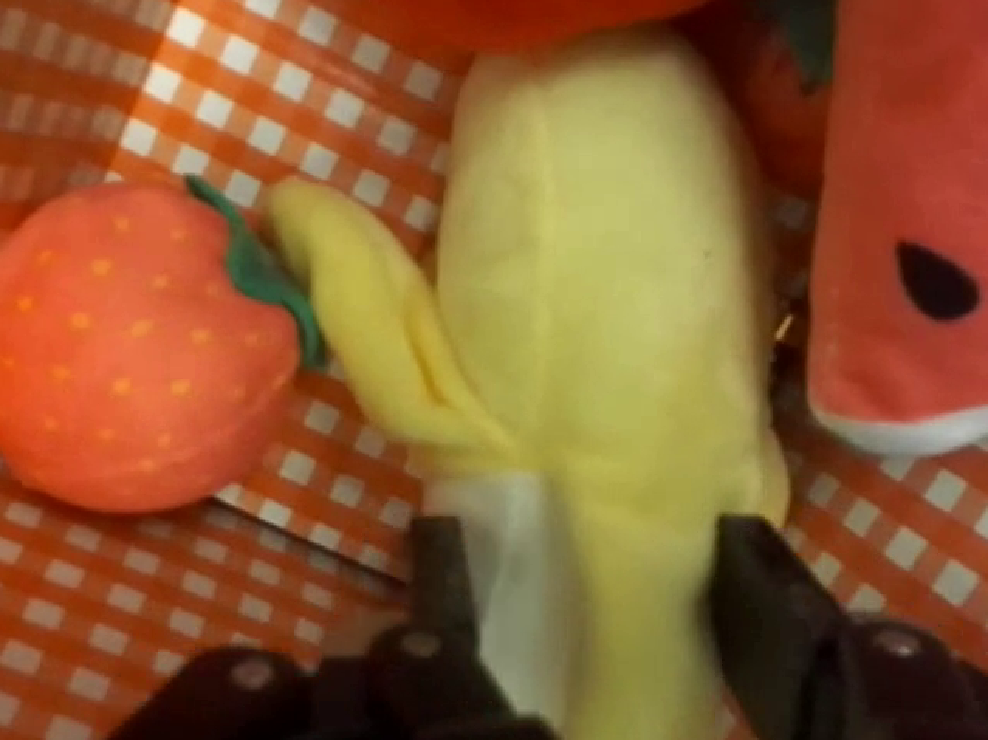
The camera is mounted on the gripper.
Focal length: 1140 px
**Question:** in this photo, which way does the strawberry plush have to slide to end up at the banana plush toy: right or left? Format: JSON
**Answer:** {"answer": "right"}

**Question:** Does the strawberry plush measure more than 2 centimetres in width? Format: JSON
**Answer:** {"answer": true}

